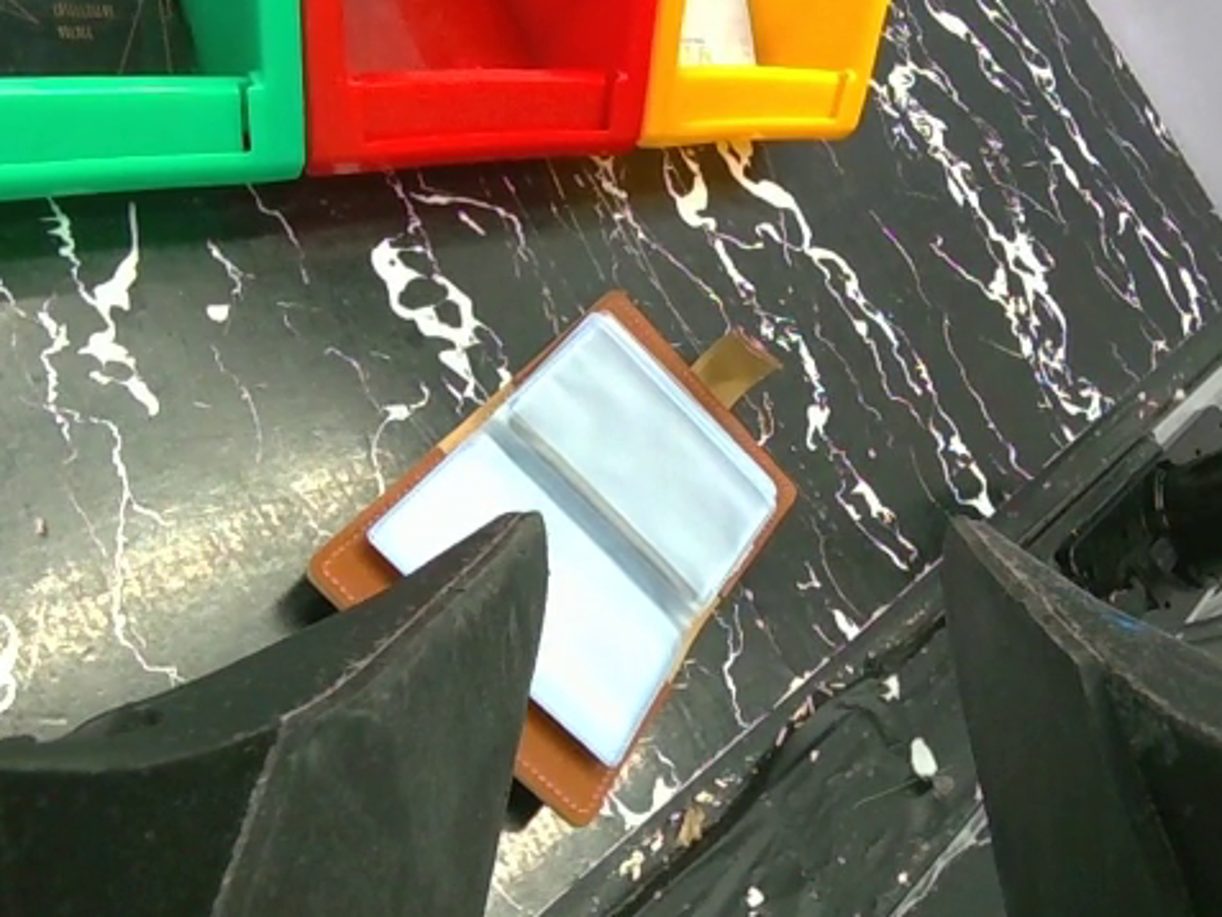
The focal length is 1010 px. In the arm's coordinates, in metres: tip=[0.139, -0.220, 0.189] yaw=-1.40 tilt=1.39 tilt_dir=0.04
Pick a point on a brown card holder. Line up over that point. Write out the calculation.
Brown card holder: pixel (349, 572)
Going straight down, the gripper lands at: (380, 719)
Offset right in the picture ≈ -0.022 m
Offset up in the picture ≈ 0.031 m
Picture right, in the arm's axes = (cos(yaw), sin(yaw)) = (cos(-1.40), sin(-1.40)) = (0.170, -0.985)
Picture up, in the arm's axes = (-sin(yaw), cos(yaw)) = (0.985, 0.170)
Move = offset right × picture right + offset up × picture up = -0.022 × (0.170, -0.985) + 0.031 × (0.985, 0.170) = (0.027, 0.027) m
Target = tip + move = (0.139, -0.220) + (0.027, 0.027) = (0.166, -0.193) m
Length of the move = √(0.027² + 0.027²) = 0.038 m
Lined up before the move (within 0.02 m)? 0.038 ≥ 0.02, so no
